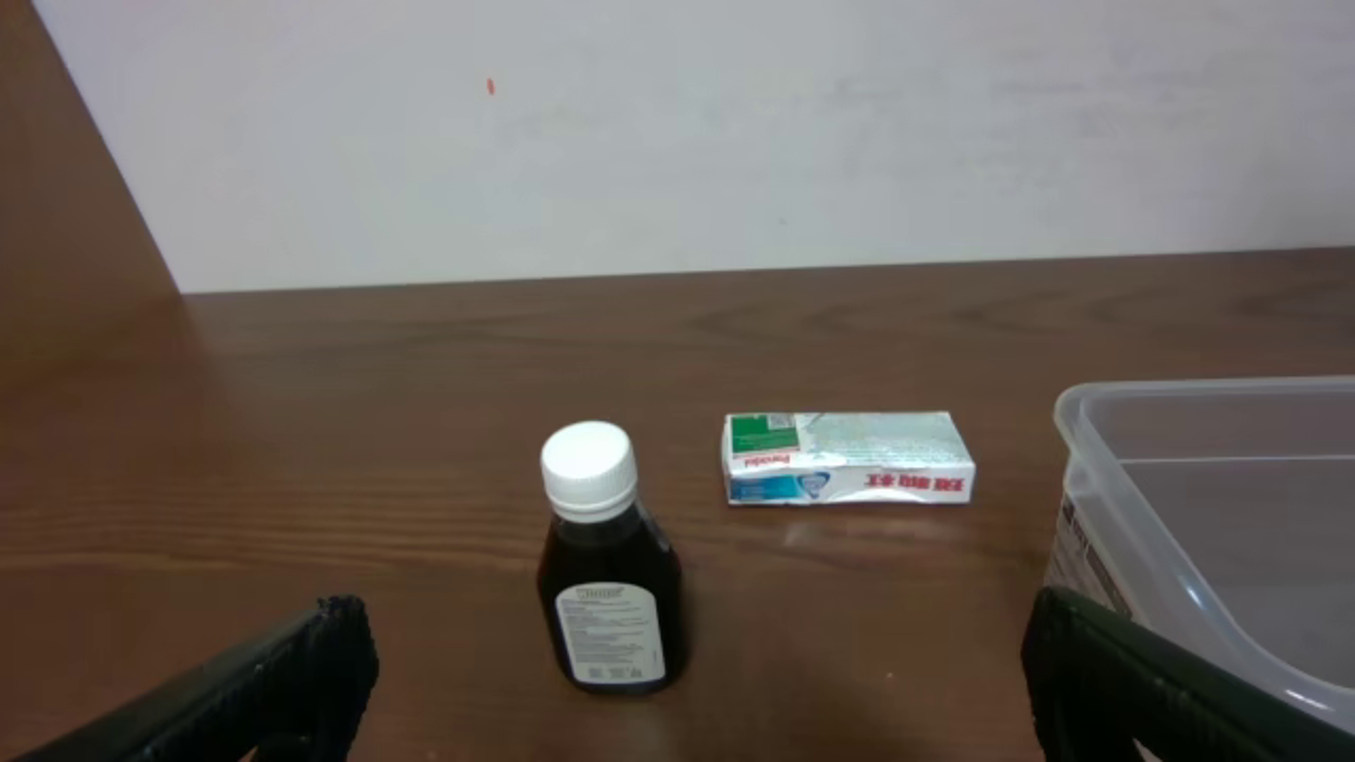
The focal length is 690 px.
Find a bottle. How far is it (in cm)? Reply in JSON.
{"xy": [608, 574], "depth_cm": 23.3}
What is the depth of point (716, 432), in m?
0.409
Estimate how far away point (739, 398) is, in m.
0.438
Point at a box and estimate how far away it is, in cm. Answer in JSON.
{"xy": [807, 458], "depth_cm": 33.5}
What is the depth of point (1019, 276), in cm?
55.6
